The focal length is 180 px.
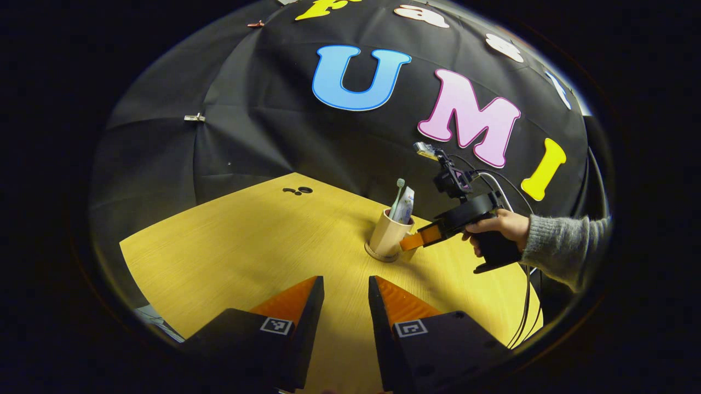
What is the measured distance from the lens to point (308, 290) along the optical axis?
120mm

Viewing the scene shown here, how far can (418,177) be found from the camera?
1.890 feet

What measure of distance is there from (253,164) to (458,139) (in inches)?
30.69

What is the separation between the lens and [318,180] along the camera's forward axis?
2.384 ft

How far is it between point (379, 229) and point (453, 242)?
0.380 m

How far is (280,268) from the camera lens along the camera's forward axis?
275 mm

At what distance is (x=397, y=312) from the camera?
0.089 meters

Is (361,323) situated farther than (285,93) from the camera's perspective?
No

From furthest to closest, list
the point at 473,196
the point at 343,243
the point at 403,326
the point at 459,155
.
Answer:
1. the point at 473,196
2. the point at 459,155
3. the point at 343,243
4. the point at 403,326

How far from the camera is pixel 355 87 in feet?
1.501

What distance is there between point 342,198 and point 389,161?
225mm

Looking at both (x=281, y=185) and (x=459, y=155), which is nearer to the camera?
(x=459, y=155)

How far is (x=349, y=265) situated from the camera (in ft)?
1.120

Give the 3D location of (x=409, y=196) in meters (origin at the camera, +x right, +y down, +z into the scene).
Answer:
(0.138, -0.011, 0.387)

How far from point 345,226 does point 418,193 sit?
316mm

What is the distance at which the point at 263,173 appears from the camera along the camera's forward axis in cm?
67.9

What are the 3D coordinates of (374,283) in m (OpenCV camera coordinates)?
(0.021, 0.080, 0.134)
